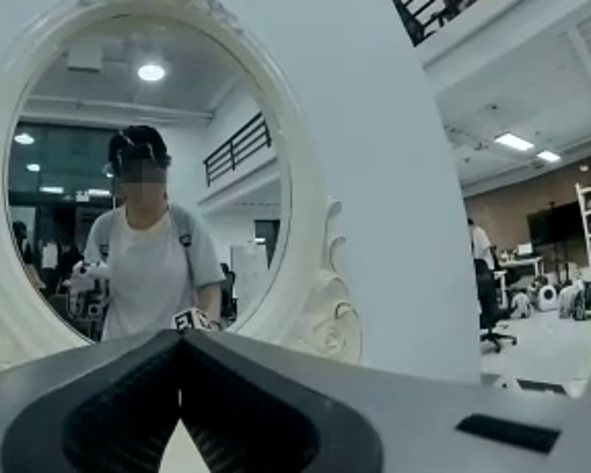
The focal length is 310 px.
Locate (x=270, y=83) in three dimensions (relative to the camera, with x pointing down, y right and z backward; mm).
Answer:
(-275, -32, -528)

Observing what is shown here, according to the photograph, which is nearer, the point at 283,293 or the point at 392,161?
the point at 283,293

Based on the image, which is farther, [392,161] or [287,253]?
[392,161]

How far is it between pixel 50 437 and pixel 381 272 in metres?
0.653

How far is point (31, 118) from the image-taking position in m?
0.303

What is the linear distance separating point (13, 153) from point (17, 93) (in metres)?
0.090

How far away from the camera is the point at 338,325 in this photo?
0.547m

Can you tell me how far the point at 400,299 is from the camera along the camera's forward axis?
691 mm

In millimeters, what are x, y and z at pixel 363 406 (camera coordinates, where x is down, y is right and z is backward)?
(38, 17, -72)

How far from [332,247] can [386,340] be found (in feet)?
0.779

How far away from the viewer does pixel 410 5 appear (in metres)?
3.114

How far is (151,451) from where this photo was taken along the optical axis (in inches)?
3.40

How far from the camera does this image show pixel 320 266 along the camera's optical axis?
53.7 centimetres

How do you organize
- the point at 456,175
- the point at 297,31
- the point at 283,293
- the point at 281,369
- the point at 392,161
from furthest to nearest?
1. the point at 456,175
2. the point at 392,161
3. the point at 297,31
4. the point at 283,293
5. the point at 281,369

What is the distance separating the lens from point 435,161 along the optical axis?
35.61 inches

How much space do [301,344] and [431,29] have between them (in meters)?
3.726

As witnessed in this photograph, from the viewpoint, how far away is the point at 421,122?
898 millimetres

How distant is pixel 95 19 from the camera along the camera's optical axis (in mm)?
341

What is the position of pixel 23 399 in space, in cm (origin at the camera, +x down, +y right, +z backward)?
(4.0, -5.5, -4.9)

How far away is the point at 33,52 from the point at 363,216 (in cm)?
64.5

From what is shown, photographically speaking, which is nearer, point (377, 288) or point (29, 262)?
point (29, 262)

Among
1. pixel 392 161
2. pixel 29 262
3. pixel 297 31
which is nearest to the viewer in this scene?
pixel 29 262

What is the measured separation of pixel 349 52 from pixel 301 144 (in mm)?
374
